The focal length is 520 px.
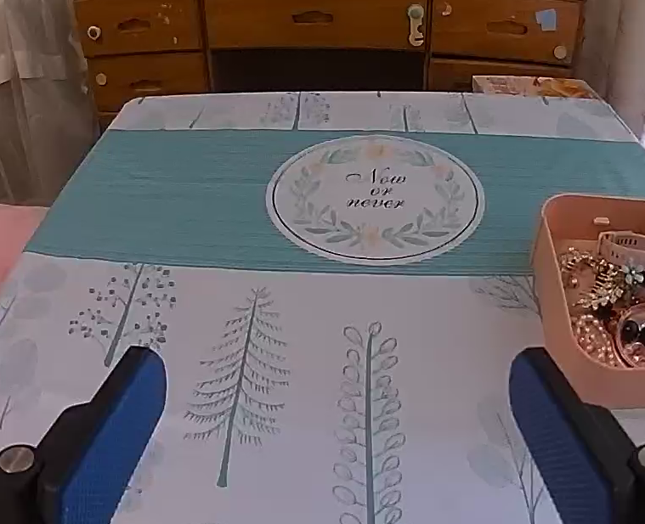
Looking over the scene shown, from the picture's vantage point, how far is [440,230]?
433mm

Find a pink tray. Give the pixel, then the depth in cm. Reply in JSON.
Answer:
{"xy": [642, 393], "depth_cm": 27.6}

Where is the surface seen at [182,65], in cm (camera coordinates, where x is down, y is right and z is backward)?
(-44.0, -32.4, -110.0)

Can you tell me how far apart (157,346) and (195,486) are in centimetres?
11.1

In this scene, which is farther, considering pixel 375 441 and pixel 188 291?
pixel 188 291

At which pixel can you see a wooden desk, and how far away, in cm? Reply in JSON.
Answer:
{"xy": [328, 19], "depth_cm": 99.7}

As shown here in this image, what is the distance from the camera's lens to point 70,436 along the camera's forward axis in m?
0.083

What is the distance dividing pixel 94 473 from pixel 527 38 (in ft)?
3.638

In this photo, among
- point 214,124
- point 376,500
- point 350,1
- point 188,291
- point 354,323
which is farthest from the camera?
point 350,1

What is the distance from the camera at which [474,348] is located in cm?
34.1

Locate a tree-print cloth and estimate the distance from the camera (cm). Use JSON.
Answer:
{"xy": [353, 368], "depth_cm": 33.6}

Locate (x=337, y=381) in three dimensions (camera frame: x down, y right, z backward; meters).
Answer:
(0.077, 0.009, -0.328)

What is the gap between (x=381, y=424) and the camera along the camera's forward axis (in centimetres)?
30.3

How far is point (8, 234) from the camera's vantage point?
2.104 ft

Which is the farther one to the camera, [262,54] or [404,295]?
[262,54]

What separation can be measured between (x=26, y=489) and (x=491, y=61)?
3.656 feet

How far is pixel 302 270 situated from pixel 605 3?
94.2 cm

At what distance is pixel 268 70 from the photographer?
1.092 m

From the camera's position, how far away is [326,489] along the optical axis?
0.898 ft

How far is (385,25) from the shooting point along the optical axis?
98.6 cm
